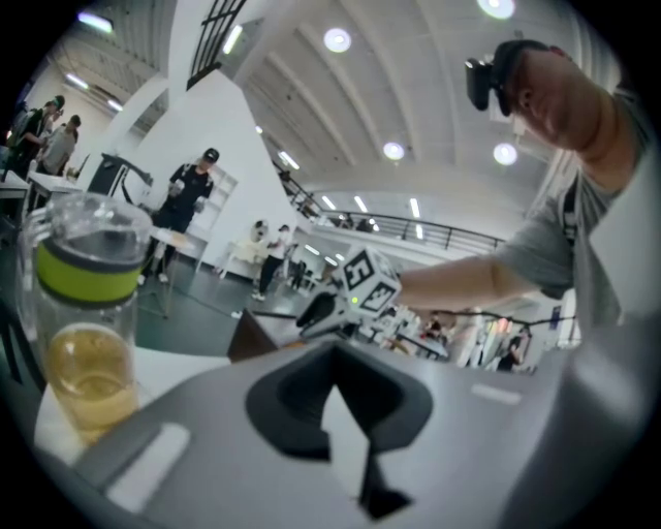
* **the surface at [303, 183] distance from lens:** 822 cm
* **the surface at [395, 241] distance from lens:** 416 cm
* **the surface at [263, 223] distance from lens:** 335 cm
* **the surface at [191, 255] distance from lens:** 248 cm
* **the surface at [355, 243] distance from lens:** 497 cm
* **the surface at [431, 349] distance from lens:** 136 cm
